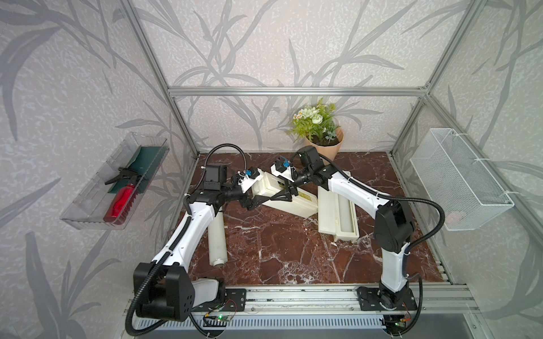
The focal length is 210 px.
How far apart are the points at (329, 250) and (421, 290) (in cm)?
34.0
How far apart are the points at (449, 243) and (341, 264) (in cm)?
46.8
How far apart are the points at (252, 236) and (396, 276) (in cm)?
56.0
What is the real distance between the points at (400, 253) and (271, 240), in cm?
50.9
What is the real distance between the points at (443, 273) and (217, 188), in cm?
93.8
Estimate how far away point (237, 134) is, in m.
1.181
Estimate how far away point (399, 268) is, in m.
0.587
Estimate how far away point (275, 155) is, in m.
1.218
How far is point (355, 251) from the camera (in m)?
0.868
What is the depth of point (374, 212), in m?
0.532
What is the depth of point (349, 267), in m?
0.828
